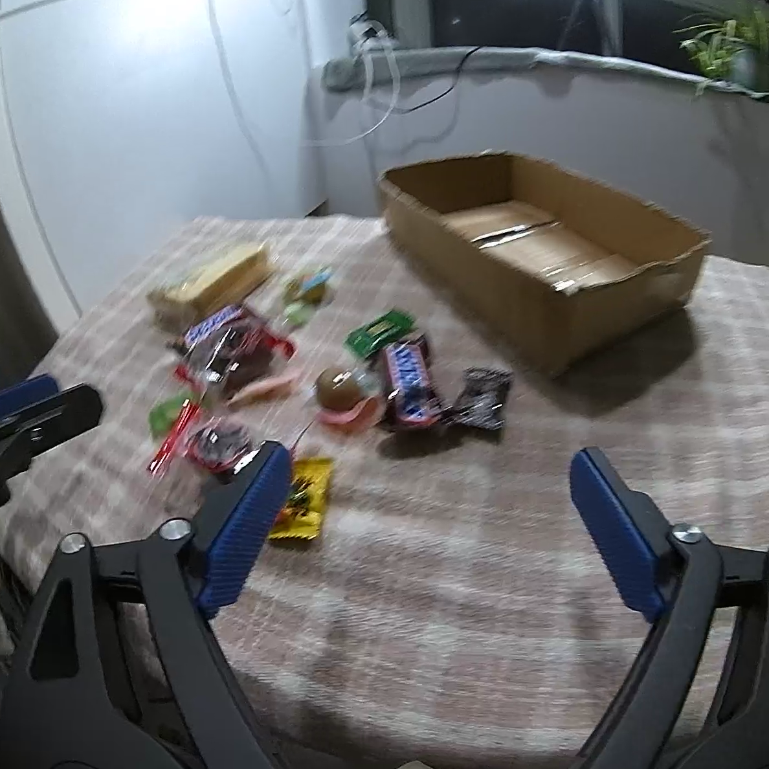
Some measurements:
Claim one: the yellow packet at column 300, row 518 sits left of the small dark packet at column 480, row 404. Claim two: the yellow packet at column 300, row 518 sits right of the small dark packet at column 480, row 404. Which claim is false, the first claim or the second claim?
The second claim.
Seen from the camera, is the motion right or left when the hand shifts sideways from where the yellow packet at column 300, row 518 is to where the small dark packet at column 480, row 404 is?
Right.
